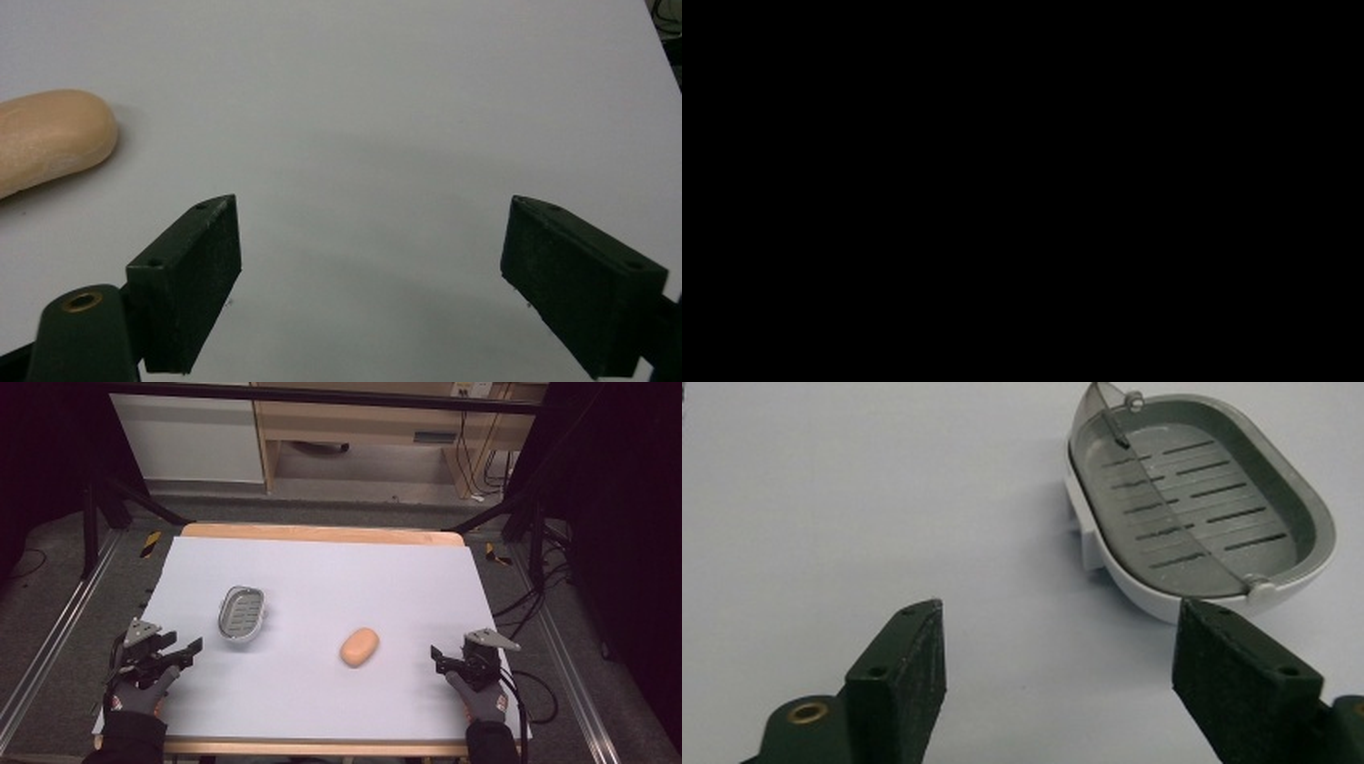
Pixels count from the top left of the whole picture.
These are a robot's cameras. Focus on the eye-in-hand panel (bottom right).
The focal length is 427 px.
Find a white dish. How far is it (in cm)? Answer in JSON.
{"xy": [1198, 504], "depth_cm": 18.6}
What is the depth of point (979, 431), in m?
0.267
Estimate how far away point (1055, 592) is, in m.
0.196
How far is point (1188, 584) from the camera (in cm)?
15.6
